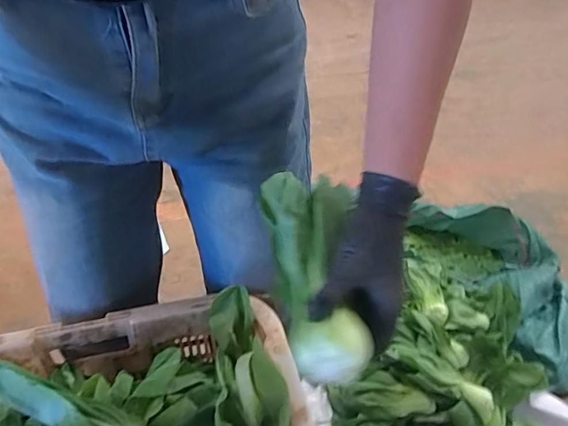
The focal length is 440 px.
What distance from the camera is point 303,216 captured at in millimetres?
401

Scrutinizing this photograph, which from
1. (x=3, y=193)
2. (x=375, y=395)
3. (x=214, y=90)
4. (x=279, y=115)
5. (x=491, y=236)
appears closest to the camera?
(x=214, y=90)

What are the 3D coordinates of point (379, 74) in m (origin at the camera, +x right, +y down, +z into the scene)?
(0.081, -0.118, 0.375)

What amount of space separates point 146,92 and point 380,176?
0.22 meters

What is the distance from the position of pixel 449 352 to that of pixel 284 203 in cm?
73.9

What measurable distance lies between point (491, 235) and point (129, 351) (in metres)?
1.14

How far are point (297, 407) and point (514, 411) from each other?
77.6cm

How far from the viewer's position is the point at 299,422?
45.5 centimetres

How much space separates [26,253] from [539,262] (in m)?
1.64

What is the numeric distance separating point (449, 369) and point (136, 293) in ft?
2.18

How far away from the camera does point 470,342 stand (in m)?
0.99

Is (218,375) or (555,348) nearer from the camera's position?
(218,375)

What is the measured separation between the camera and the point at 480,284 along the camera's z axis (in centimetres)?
119.1

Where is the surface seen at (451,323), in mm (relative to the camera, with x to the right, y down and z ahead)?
(391, 258, 1027)

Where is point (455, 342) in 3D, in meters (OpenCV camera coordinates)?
(0.389, 0.294, 0.997)

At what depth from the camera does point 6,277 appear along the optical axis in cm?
144.4

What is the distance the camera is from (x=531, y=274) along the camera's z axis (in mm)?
1146

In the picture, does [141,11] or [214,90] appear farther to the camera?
[214,90]

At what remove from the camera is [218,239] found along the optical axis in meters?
0.57

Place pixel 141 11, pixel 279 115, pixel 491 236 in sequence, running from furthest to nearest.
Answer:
pixel 491 236, pixel 279 115, pixel 141 11

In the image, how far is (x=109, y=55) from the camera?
368 mm

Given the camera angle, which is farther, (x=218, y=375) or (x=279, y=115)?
(x=218, y=375)

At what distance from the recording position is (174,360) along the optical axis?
519 mm
